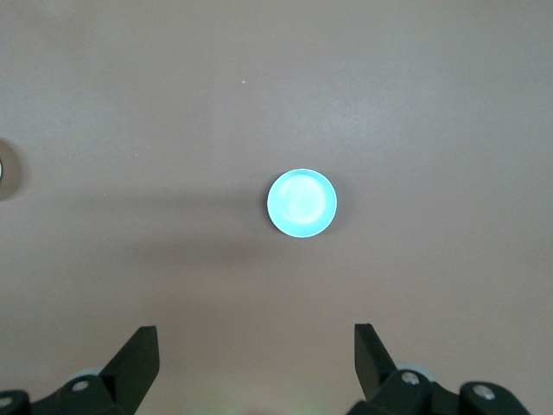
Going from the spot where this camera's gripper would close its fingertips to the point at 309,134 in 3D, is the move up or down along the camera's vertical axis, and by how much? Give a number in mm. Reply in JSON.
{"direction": "up", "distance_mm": 194}

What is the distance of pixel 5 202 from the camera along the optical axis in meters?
0.65

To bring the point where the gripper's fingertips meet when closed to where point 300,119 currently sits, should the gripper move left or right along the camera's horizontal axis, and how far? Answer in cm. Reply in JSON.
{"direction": "right", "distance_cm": 4.9}

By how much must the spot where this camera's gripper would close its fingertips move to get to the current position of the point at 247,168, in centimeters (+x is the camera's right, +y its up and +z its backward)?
(-4.7, 13.5, -45.5)

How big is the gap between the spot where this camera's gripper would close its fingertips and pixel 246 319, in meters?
0.53

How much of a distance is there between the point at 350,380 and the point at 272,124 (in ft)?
1.76

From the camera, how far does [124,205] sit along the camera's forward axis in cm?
63.8

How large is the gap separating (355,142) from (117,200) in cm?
46.0

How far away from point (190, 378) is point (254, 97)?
1.898 feet

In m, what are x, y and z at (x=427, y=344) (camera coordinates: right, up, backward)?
(0.298, -0.272, -0.665)

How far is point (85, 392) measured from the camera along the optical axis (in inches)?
3.97

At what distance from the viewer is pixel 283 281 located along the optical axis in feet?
2.14

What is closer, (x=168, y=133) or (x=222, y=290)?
(x=168, y=133)

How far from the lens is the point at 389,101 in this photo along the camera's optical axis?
59.0 centimetres

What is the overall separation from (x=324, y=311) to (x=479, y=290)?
30.2 centimetres

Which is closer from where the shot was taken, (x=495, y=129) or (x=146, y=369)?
(x=146, y=369)

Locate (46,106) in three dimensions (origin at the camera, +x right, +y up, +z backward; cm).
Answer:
(-43.0, 18.9, -61.2)

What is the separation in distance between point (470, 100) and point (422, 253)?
288 millimetres

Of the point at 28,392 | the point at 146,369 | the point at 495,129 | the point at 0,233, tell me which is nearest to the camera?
the point at 146,369

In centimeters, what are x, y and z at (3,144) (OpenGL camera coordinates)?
(-51.9, 12.1, -62.6)

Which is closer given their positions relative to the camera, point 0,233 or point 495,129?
point 495,129

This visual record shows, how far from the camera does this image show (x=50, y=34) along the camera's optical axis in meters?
0.59

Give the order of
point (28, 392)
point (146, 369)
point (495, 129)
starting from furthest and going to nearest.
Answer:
point (28, 392)
point (495, 129)
point (146, 369)

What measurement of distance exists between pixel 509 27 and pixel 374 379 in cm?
68.0

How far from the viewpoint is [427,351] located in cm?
66.7

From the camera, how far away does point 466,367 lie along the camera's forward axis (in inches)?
26.40

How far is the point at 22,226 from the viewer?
0.65 metres
